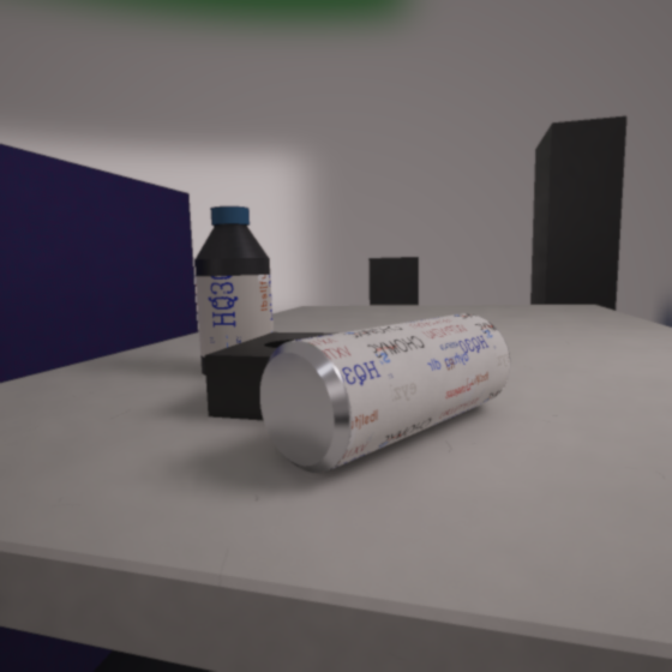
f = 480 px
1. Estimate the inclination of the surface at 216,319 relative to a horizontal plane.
90°
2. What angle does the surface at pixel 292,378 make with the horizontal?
90°
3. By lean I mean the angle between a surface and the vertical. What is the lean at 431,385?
6°
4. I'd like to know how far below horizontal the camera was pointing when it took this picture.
8°
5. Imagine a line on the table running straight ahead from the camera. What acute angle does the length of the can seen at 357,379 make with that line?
46°
